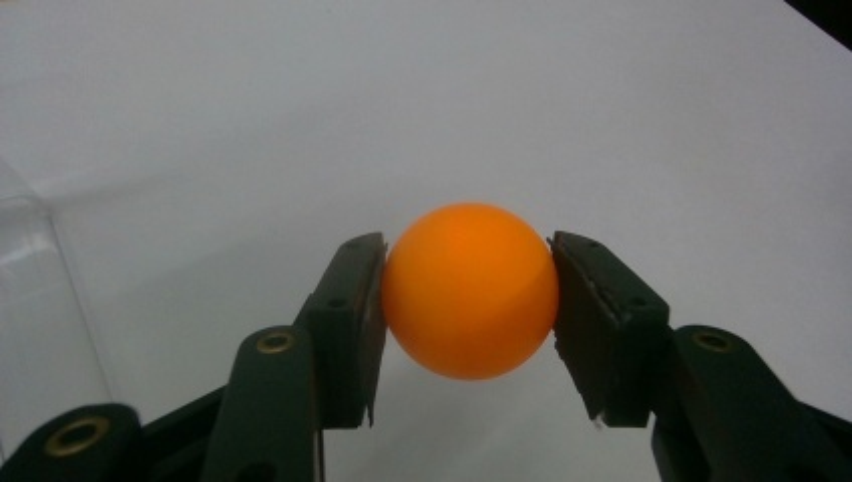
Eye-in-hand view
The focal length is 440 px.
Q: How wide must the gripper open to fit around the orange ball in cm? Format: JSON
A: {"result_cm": 3.4}
